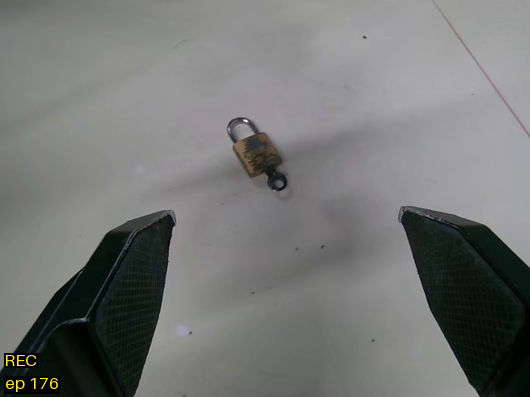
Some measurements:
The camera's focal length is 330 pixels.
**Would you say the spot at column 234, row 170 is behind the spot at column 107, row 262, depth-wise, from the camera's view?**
Yes

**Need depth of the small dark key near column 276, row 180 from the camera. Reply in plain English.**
The small dark key near column 276, row 180 sits about 201 mm away.

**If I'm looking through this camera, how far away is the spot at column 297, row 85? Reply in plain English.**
231 mm.

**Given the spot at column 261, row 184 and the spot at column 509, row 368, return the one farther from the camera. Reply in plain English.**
Farther: the spot at column 261, row 184

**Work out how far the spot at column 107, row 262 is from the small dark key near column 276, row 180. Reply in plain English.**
Somewhere around 143 mm.

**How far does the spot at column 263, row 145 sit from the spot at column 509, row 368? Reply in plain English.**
Somewhere around 159 mm.

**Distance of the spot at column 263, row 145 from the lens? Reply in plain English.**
I'd say 200 mm.

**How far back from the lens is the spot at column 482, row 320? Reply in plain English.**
Depth: 66 mm.

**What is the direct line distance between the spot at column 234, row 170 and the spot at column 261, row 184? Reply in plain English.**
~19 mm

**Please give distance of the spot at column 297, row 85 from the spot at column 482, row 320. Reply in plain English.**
I get 197 mm.

